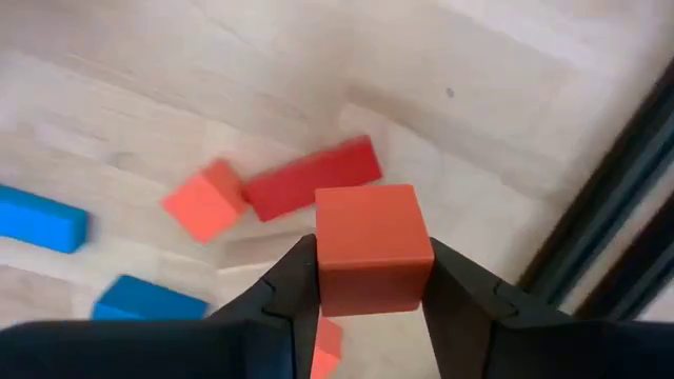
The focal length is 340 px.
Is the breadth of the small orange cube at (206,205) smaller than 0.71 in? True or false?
false
